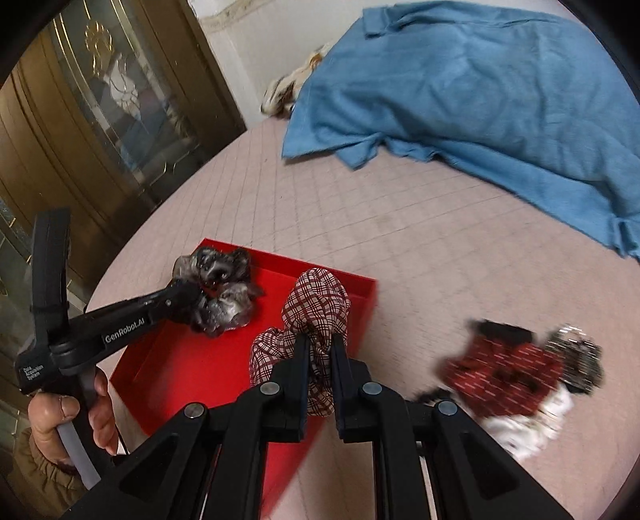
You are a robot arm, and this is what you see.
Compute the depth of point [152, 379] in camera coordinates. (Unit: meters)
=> 0.226 m
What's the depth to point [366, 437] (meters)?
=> 0.067 m
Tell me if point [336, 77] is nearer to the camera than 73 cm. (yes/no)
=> yes
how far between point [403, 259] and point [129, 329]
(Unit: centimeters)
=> 25.6 cm
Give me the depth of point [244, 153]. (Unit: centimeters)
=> 54.0 cm
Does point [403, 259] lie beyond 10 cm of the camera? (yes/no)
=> yes
